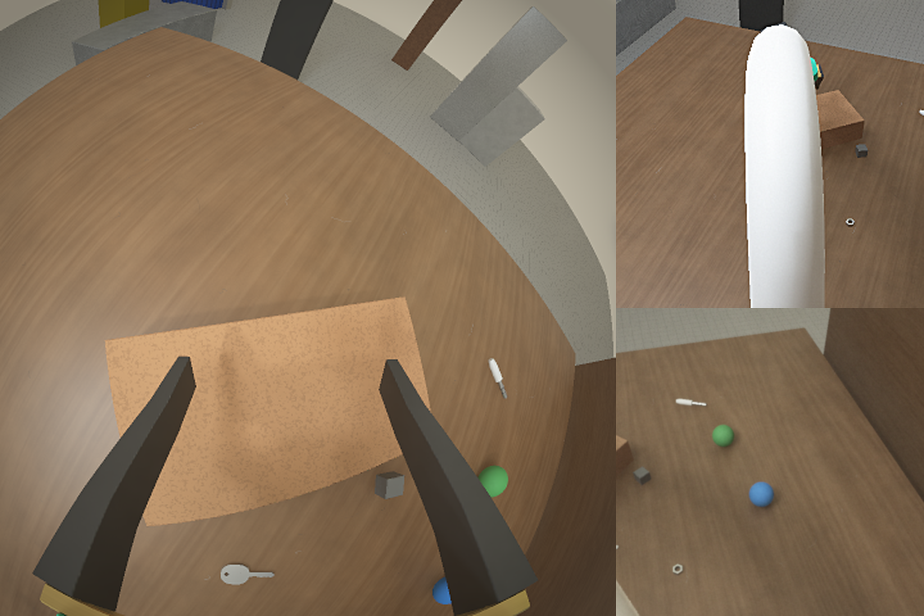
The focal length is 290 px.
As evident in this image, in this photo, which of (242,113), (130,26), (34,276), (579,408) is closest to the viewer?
(34,276)

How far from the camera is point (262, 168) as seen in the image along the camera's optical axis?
26.6 cm

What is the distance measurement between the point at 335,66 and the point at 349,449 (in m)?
2.319

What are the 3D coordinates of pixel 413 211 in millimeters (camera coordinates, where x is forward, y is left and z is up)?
(328, -133, 120)

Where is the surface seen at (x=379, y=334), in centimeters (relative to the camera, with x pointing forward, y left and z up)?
(20.3, -5.2, -1.9)

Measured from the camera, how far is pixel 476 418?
285 mm

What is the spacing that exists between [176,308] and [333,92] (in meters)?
1.812

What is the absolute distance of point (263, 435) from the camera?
157 millimetres

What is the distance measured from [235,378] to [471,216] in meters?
0.412

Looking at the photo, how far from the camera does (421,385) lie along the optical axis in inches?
8.09

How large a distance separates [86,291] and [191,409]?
13.5 centimetres

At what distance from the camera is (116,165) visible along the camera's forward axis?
21.2cm

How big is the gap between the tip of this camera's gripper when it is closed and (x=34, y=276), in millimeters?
232

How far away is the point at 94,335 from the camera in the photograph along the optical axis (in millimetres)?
175

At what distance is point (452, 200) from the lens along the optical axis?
37.2cm

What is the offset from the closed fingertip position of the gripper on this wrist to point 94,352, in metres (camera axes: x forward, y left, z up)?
(0.050, 0.151, -0.004)

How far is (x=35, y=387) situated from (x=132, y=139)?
0.255m

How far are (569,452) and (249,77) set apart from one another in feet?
2.972

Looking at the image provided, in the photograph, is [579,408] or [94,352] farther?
[579,408]

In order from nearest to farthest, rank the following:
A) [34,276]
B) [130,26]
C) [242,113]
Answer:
[34,276], [242,113], [130,26]

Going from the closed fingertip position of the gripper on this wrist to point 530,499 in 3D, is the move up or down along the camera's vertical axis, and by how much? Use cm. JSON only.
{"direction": "down", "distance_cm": 28.5}

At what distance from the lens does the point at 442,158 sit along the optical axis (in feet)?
5.293

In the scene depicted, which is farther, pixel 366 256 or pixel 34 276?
pixel 366 256

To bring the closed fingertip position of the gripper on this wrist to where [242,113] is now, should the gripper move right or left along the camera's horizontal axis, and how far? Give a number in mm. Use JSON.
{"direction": "left", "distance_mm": 66}

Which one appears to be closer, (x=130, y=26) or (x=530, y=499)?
(x=530, y=499)

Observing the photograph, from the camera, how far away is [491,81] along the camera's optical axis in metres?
1.257

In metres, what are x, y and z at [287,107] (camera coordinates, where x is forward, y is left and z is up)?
(0.306, 0.024, 0.256)
